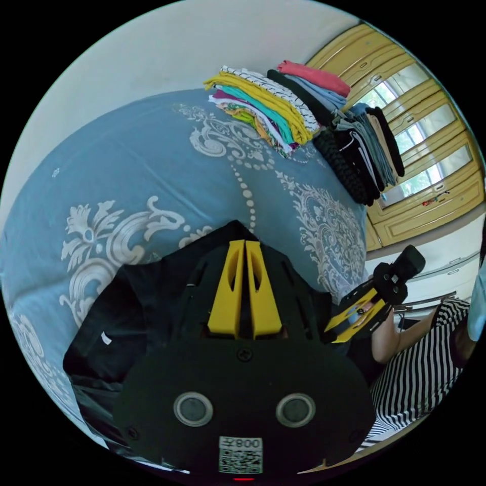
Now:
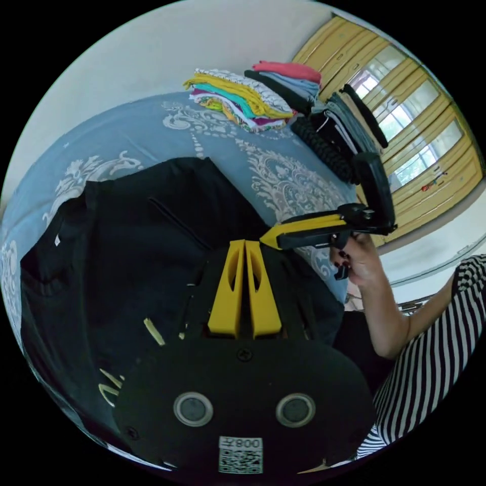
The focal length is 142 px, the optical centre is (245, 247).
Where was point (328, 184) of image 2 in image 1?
[347, 212]
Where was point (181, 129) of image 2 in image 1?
[217, 157]
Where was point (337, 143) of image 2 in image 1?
[358, 165]
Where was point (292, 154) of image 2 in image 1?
[322, 183]
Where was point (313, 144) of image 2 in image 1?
[335, 164]
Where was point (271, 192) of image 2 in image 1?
[313, 243]
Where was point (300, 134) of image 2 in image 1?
[323, 152]
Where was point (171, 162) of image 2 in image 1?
[228, 224]
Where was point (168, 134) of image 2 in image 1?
[204, 164]
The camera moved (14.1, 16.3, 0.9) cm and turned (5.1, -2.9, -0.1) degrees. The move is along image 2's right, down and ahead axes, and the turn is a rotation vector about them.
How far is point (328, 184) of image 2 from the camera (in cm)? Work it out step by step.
Same point in image 1: (347, 212)
Lens distortion: too large to triangulate
Depth by eye ~ 52.3 cm
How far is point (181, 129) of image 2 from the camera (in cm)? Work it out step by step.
Same point in image 1: (217, 157)
Lens distortion: too large to triangulate
Depth by eye ~ 31.3 cm
